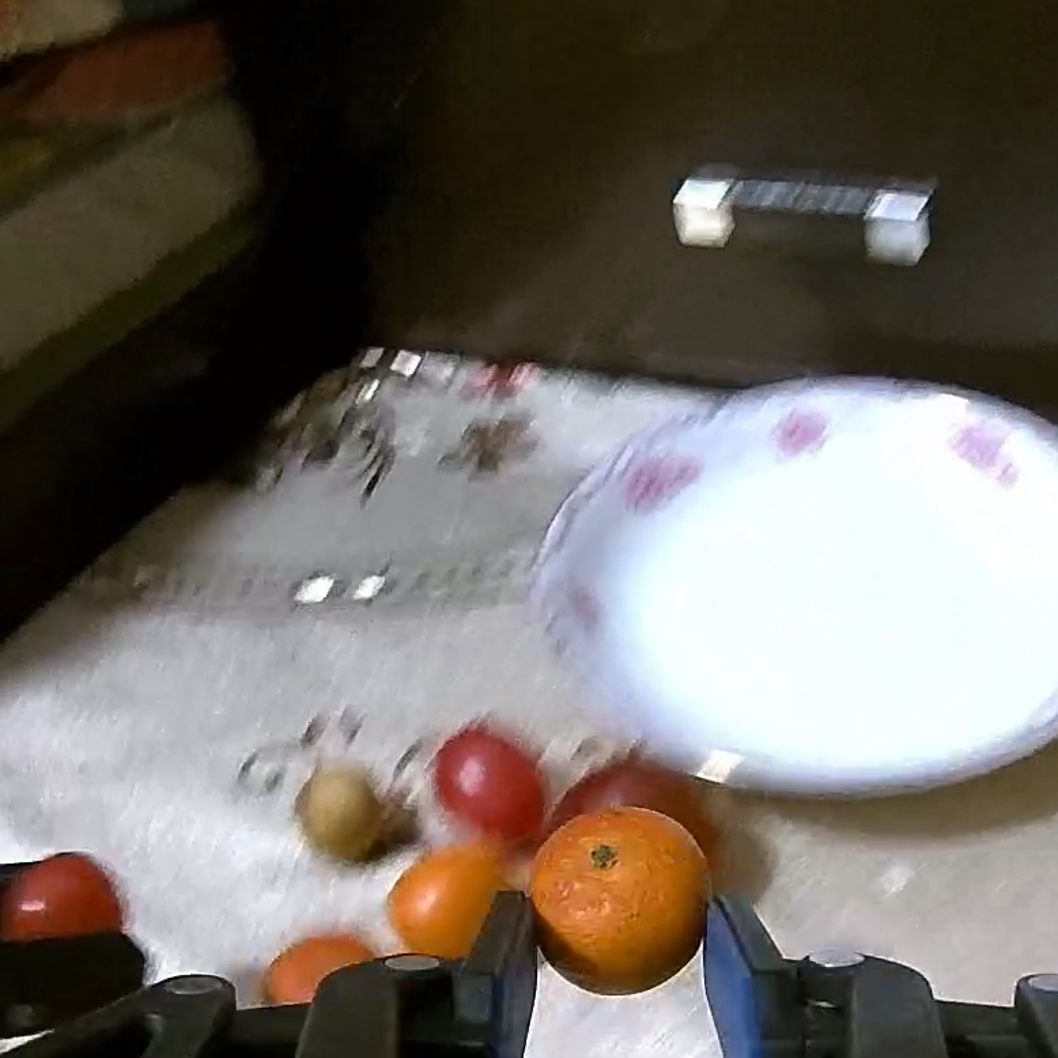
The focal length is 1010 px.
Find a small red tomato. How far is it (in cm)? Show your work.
Pixel: (487, 781)
Endpoints: (468, 824), (517, 745)
Apparent span = sqrt((517 - 468)^2 + (824 - 745)^2) = 93 px
Actual span ≈ 2.4 cm
Depth = focal length * actual span / apparent span = 1010 * 2.4 / 93 = 26.1 cm
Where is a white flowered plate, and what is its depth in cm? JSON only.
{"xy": [842, 584], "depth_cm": 31.5}
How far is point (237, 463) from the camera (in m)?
0.436
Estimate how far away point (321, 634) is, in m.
0.342
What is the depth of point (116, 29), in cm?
33.6
